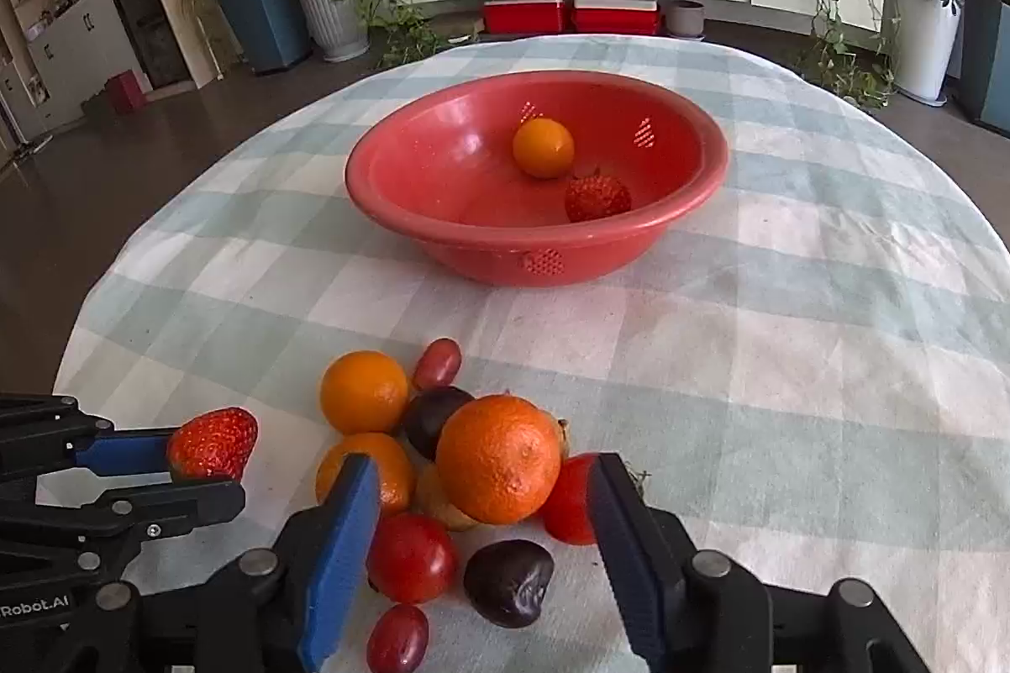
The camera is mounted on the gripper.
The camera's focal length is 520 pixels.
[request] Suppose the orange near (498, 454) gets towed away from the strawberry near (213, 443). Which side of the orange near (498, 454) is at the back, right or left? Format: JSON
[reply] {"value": "left"}
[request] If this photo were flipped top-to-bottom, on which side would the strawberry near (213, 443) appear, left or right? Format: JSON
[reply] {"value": "left"}
